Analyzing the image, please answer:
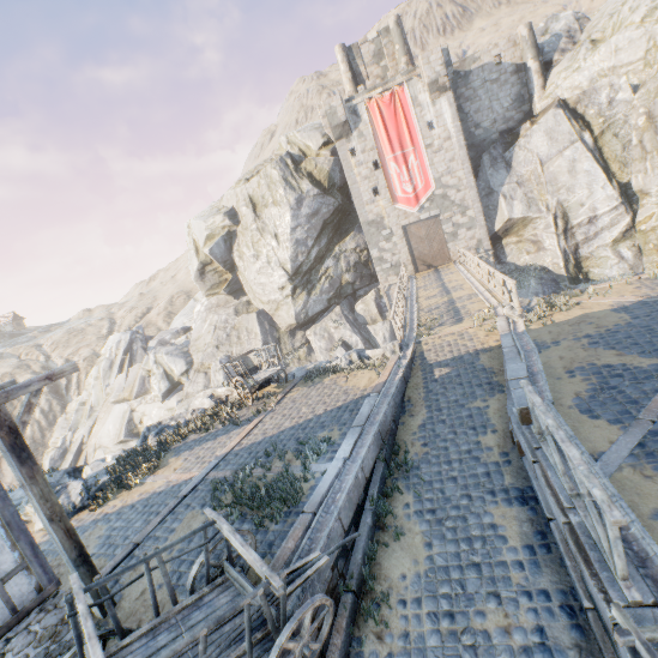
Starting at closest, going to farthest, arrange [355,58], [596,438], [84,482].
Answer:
[596,438]
[84,482]
[355,58]

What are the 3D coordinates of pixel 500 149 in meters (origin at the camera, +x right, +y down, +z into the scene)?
(13.43, -14.11, 30.34)

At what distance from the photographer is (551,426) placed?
17.6ft

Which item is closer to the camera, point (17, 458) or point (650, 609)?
point (650, 609)

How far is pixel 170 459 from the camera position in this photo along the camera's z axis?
1191 centimetres

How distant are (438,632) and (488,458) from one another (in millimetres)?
3723

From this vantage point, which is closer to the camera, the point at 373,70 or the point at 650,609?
the point at 650,609

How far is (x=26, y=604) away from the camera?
5546 millimetres

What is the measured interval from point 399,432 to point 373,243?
76.8 ft

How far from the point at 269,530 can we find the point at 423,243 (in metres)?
27.7

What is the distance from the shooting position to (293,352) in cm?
3464

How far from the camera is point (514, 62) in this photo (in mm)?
28979

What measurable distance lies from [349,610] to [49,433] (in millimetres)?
46279

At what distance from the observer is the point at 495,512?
7.48 meters

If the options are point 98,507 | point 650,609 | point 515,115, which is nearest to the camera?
point 650,609

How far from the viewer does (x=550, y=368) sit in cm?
940

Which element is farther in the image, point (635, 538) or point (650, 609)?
point (635, 538)

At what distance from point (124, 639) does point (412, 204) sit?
3018 cm

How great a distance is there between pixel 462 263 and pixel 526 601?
2521 cm

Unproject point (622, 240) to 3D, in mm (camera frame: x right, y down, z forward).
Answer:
(18724, -5660, 24734)

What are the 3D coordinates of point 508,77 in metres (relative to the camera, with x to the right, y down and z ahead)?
(13.58, -19.05, 29.28)

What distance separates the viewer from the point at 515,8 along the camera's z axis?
7409 centimetres

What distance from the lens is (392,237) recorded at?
3129 cm
